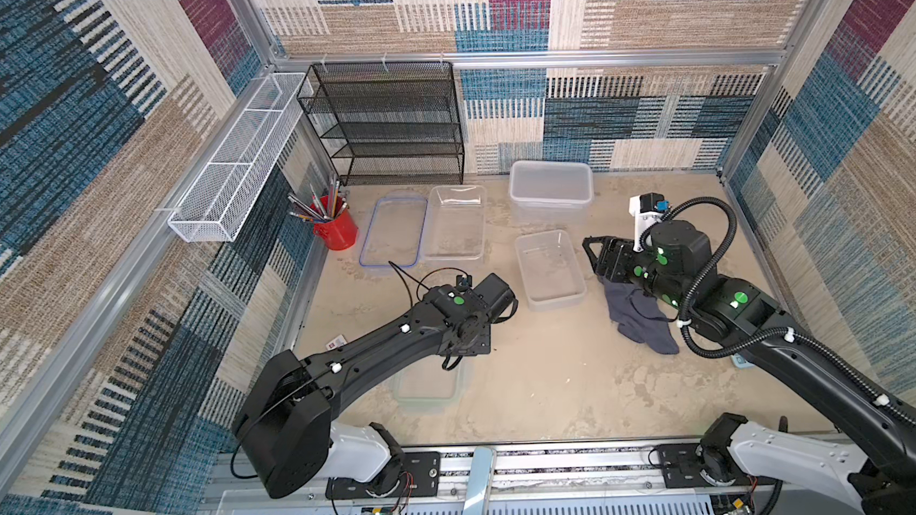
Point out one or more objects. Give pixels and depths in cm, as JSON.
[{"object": "blue-rimmed clear lunch box", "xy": [454, 219], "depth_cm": 113.4}, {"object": "blue-rimmed clear lid", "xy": [395, 232], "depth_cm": 111.4}, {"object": "clear middle lunch box base", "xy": [552, 275], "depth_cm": 101.3}, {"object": "clear far lunch box", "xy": [542, 191], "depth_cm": 105.1}, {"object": "red pencil cup", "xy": [339, 233], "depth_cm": 103.0}, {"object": "black mesh shelf rack", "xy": [380, 122], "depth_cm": 111.2}]
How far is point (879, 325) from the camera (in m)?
0.751
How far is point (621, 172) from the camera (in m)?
1.267
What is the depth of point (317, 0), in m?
0.853
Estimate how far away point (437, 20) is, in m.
0.896
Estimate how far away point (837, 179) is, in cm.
83.9
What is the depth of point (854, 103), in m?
0.788
